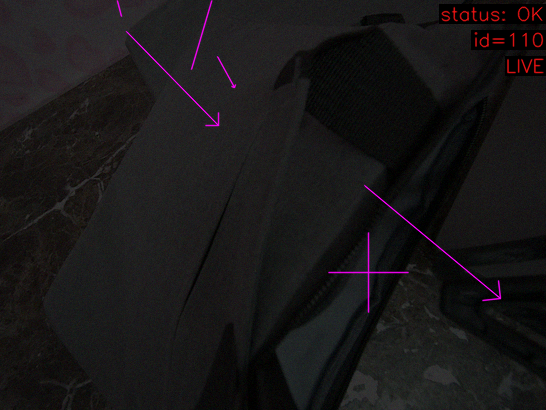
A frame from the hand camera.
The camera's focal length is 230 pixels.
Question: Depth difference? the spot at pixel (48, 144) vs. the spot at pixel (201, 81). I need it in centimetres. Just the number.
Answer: 11.9

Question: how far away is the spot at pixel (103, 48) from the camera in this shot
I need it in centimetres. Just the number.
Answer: 37.3

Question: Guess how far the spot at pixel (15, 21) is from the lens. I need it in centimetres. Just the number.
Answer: 29.0

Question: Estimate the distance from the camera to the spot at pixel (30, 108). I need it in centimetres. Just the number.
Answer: 37.1

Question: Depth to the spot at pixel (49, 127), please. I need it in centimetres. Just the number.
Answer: 34.4

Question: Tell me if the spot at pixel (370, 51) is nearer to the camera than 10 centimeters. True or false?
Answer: true

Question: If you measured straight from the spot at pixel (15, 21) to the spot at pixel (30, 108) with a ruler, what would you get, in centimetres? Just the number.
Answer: 13.7

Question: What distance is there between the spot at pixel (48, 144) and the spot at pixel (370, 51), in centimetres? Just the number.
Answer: 47.8

